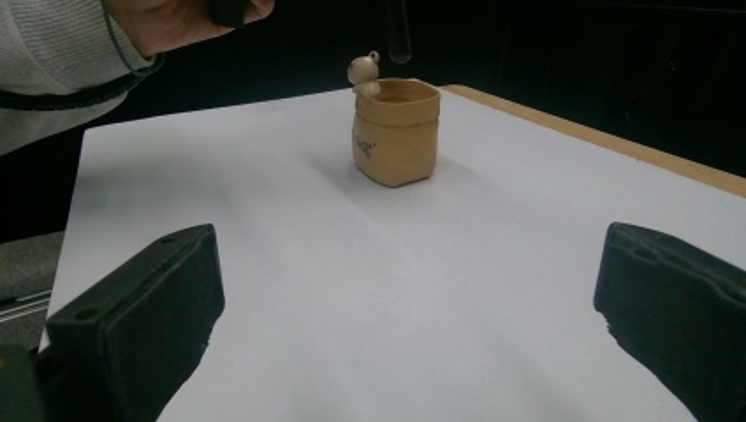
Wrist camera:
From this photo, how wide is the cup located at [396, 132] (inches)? 3.0 inches
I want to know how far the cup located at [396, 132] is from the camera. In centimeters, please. 31.7 centimeters
